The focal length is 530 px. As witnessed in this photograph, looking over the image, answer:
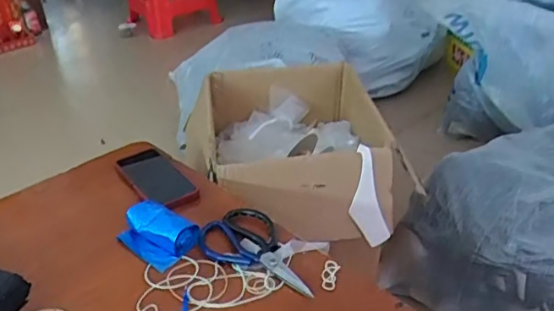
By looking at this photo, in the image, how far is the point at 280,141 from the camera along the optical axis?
1275 millimetres

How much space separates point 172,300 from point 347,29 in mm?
1464

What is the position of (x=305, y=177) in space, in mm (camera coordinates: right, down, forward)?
(49, 38, 910)

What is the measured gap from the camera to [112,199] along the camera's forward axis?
810 mm

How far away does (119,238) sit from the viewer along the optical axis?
0.752m

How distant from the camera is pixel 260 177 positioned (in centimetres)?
90.4

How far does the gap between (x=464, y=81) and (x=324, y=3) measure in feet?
1.994

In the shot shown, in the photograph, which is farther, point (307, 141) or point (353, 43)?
point (353, 43)

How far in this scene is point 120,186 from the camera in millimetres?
848

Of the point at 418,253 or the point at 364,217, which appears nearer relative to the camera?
the point at 364,217

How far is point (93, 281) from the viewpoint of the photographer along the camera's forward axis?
720 mm

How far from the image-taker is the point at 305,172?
0.909 m

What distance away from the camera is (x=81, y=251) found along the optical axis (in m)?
0.760

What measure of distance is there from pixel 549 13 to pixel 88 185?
4.172 feet

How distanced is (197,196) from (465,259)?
19.66 inches

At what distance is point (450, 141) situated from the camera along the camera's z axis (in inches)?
69.14

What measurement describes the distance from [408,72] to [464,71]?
1.064ft

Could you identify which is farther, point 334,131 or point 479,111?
point 479,111

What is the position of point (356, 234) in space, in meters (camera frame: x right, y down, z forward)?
(0.143, 0.142, 0.961)

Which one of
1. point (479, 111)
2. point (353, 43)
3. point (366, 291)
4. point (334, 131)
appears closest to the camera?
point (366, 291)

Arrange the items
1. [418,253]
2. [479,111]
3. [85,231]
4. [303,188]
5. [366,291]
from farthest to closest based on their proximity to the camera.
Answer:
1. [479,111]
2. [418,253]
3. [303,188]
4. [85,231]
5. [366,291]

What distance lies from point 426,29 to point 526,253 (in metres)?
1.231

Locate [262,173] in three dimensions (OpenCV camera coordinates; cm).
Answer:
(-2.4, 3.1, 90.0)
